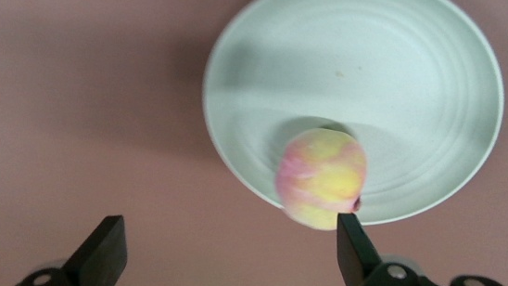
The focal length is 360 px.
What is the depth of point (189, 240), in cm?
41.7
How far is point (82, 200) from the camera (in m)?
0.431
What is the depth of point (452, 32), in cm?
23.7
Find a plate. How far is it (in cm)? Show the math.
Position in the image: (367, 55)
Edge pixels: (207, 65), (500, 124)
Apparent span = sqrt((500 - 207)^2 + (124 - 65)^2) = 299 px
Actual span ≈ 21.8 cm
Depth = focal length * actual span / apparent span = 360 * 21.8 / 299 = 26.2 cm
